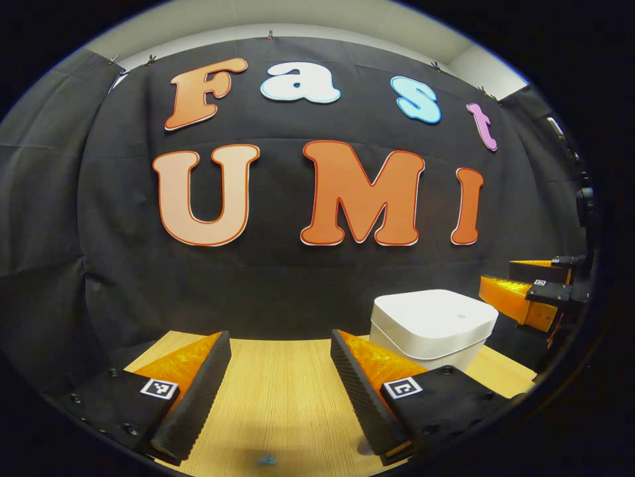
The camera is separated from the point at column 202, row 298 by 51.2cm.
As far as I can tell, the point at column 264, row 210 is 49.7cm from the camera.
Seen from the camera, the point at column 296, row 196 lies at a depth of 50.3cm.
Looking through the camera, the point at column 378, row 181 is about 51.8cm away.
The segment joining the point at column 147, row 140 and the point at column 296, row 196 has a length of 50.8cm.
